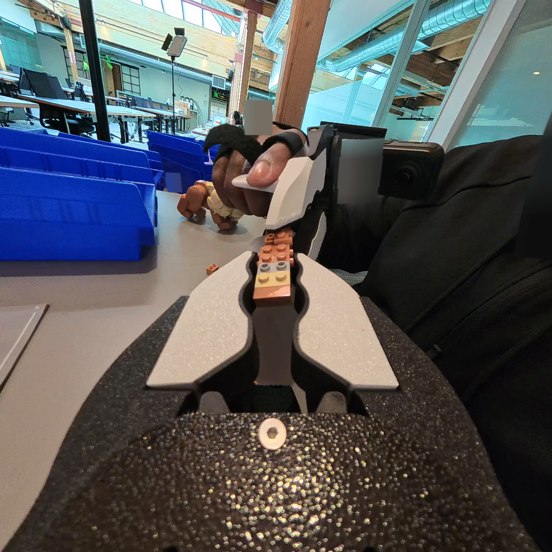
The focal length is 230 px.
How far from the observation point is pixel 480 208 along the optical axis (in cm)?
25.5

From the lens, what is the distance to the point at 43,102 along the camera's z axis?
2824mm

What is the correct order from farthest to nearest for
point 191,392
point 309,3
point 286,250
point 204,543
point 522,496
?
point 309,3
point 522,496
point 286,250
point 191,392
point 204,543

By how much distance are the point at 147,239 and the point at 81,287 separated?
86 mm

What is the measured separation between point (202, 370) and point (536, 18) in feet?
10.357

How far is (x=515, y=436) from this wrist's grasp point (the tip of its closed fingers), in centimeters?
22.0

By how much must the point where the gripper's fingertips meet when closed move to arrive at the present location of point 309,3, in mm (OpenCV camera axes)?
(180, -1431, 1084)

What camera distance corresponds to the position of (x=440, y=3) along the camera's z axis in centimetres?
244.9

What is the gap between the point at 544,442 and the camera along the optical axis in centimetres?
15.8

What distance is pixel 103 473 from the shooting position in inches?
1.70

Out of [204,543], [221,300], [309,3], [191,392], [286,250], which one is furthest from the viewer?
[309,3]

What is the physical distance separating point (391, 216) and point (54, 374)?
1.417 ft

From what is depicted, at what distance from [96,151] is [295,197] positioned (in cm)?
41.8

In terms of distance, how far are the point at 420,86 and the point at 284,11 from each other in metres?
2.582

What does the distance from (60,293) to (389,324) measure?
0.297 meters

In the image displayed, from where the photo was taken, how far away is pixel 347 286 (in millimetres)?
99

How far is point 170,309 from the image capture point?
0.086 metres

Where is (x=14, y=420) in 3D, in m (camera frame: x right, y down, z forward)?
(-0.159, 0.088, 0.141)

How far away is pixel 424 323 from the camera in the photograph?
0.817ft

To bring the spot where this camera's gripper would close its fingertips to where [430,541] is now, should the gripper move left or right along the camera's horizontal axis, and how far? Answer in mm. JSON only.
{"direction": "right", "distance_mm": 25}

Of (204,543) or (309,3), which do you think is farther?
(309,3)

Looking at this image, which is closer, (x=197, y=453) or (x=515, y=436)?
(x=197, y=453)

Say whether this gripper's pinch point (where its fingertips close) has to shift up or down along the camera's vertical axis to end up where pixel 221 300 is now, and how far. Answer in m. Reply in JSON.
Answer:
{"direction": "down", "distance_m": 0.021}

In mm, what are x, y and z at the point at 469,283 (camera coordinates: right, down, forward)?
(189, 7, 226)

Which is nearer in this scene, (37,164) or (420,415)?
(420,415)

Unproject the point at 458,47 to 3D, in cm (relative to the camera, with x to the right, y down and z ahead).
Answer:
(264.3, -330.5, 335.1)

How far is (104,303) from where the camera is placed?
23.3 cm
